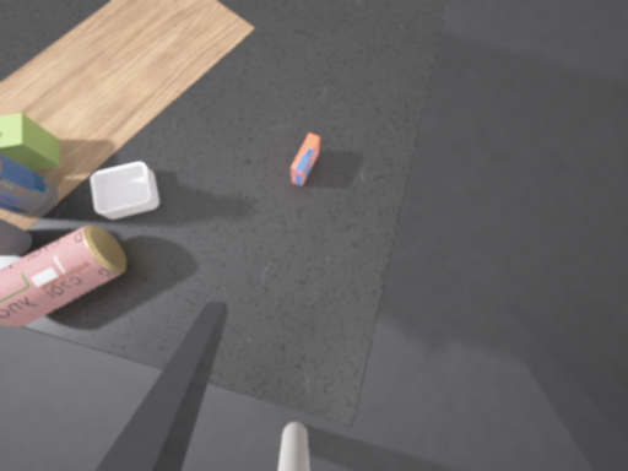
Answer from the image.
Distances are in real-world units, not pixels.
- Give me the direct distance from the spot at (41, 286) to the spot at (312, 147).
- 33.7 cm.
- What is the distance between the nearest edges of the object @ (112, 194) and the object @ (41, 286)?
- 2.1 cm.
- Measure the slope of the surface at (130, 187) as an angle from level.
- 0°.
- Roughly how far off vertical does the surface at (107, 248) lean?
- 0°.
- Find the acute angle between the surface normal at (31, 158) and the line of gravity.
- 90°.
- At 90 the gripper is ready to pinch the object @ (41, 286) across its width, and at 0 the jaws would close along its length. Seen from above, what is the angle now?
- 32°.
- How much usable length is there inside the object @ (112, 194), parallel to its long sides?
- 6.3 cm.
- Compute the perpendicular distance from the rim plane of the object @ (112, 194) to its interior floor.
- 1.9 cm.
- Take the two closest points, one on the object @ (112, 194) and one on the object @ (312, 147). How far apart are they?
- 18.3 cm.
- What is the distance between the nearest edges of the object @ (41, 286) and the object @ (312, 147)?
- 23.6 cm.
